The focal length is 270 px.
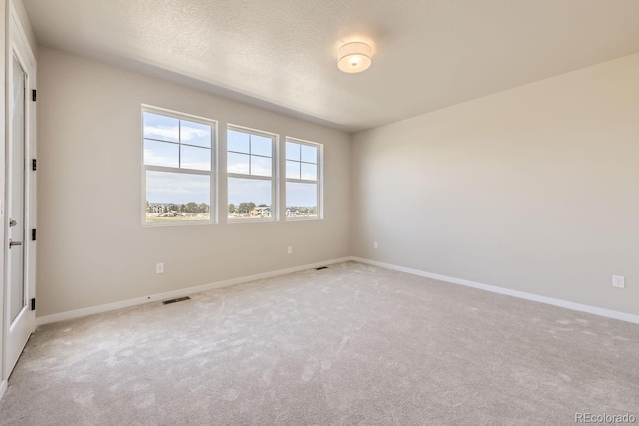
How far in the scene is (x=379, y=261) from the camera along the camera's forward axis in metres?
5.07

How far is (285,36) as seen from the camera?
2.39 m

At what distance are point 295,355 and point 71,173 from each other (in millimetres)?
2794

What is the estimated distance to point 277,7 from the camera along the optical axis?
2.05m

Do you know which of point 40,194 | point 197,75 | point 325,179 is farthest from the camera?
point 325,179

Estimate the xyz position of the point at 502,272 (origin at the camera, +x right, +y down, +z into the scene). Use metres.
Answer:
(2.41, 0.79, 3.57)

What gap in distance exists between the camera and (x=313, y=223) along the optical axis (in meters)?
4.95

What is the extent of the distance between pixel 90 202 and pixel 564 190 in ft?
17.0

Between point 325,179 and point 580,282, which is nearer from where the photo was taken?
point 580,282

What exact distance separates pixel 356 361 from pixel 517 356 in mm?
1231

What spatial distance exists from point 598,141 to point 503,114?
101cm

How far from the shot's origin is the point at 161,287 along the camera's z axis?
324cm

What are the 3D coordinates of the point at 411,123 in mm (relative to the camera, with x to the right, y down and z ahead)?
(1555, -1513, 4566)

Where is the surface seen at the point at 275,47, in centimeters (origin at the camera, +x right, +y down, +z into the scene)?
(-42, -156, 255)

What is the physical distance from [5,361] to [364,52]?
345 centimetres

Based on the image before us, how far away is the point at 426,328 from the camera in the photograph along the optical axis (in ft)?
8.27

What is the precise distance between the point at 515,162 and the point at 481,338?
7.69ft

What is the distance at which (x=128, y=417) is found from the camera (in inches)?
57.2

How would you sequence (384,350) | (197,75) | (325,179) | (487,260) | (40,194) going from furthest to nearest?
(325,179) > (487,260) > (197,75) > (40,194) > (384,350)

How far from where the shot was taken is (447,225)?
414 cm

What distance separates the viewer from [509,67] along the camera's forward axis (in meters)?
2.90

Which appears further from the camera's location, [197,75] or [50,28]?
[197,75]
